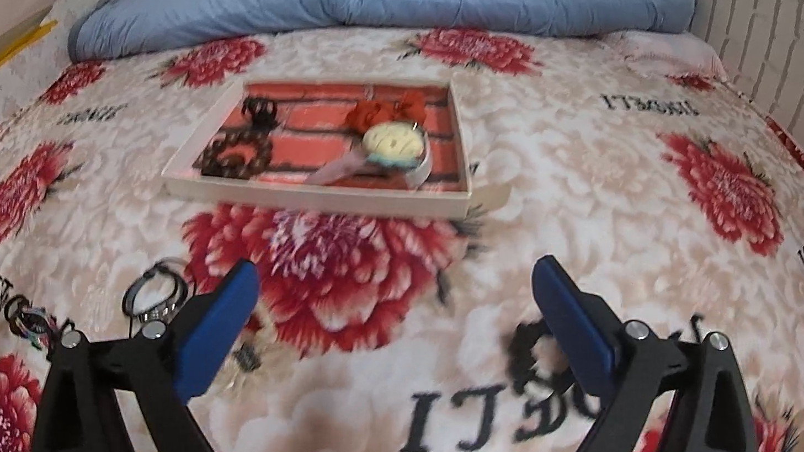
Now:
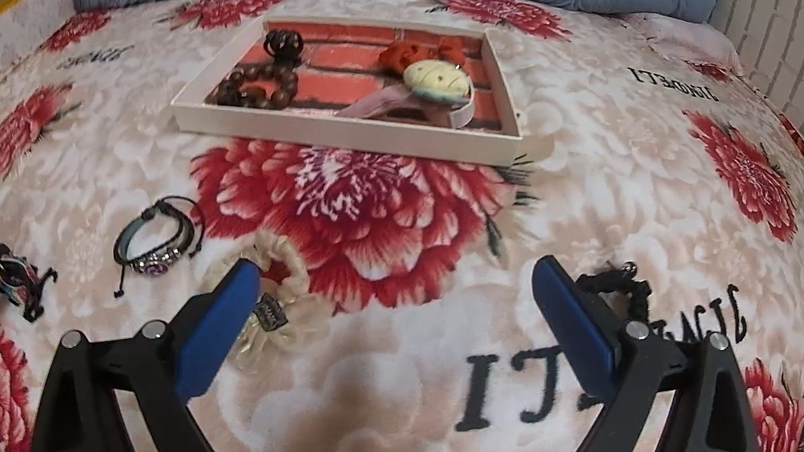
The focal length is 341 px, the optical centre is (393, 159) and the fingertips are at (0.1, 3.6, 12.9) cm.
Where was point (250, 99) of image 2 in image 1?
[230, 167]
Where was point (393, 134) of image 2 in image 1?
[353, 200]
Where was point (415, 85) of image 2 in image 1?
[371, 152]
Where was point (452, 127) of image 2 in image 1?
[408, 188]
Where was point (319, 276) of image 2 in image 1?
[288, 327]
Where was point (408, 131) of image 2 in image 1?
[364, 197]
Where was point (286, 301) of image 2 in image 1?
[260, 348]
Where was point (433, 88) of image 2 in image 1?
[385, 155]
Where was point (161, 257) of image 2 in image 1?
[161, 312]
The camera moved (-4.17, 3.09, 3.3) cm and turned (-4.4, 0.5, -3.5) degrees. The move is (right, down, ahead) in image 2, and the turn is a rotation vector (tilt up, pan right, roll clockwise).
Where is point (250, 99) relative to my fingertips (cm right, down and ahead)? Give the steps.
Same point in image 1: (230, 167)
Lens distortion: too large to triangulate
Estimated depth: about 31.6 cm
Right of the camera: about -14.4 cm
Down from the camera: about -6.0 cm
Offset = (right, down, depth) - fingertips = (-14.4, -6.0, 31.6) - (0.1, 3.6, 12.9) = (-14.5, -9.6, 18.7) cm
Between the fingers? no
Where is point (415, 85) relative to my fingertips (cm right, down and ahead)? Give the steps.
Same point in image 1: (371, 152)
Lens distortion: small
Without the rotation = (371, 152) rotated by (4.4, -0.5, 3.5) degrees = (369, 124)
Parallax in x = 369 - 415 = -46 px
Pixels from centre = 369 - 393 = -24 px
Depth = (focal length * move right - pixels from centre * move ahead) / parallax = (341 * (-4.17) - (-24) * 3.3) / (-46) = (-1421.97 - (-79.2)) / (-46) = -1342.77 / (-46) = 29.2 cm
Right of the camera = (x - centre x) * depth / focal length = (415 - 393) * 29.2 / 341 = 1.9 cm
Down from the camera = (y - centre y) * depth / focal length = (85 - 159) * 29.2 / 341 = -6.3 cm
Offset = (right, down, depth) - fingertips = (1.9, -6.3, 29.2) - (0.1, 3.6, 12.9) = (1.8, -9.9, 16.3) cm
Between the fingers? no
